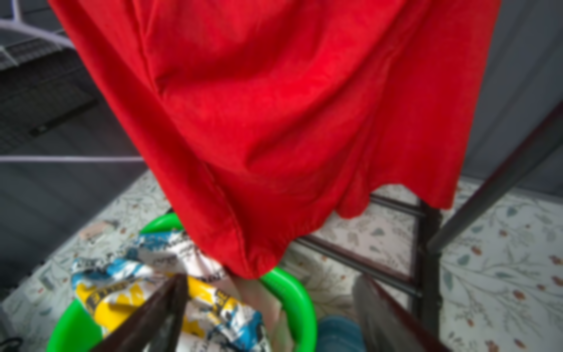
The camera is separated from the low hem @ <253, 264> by 12.1 inches.
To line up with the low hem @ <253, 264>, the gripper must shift left.
